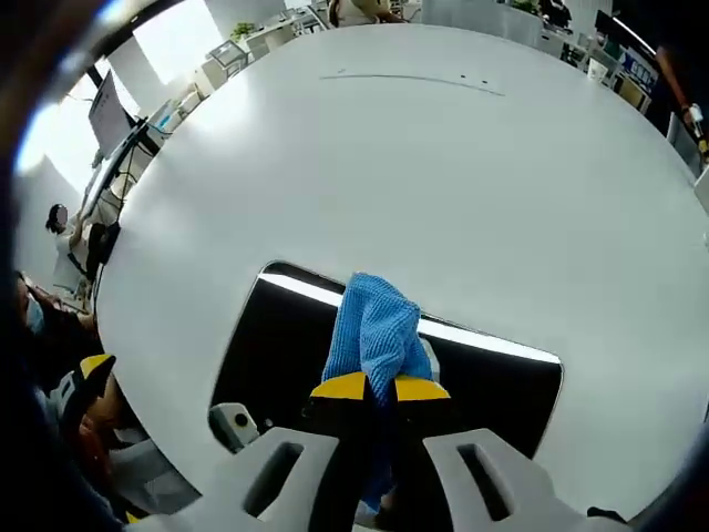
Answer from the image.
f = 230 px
The depth of the spot at pixel [244, 162] is 219 mm.
The extra depth of the spot at pixel [359, 160] over the spot at pixel [342, 386] is 101 mm.
By my estimate, the spot at pixel [182, 241] is 195 mm from the camera.
Measured from the camera, the spot at pixel [345, 155] is 195 mm away.
In this image, the depth of the spot at pixel [342, 223] is roughly 169 mm.
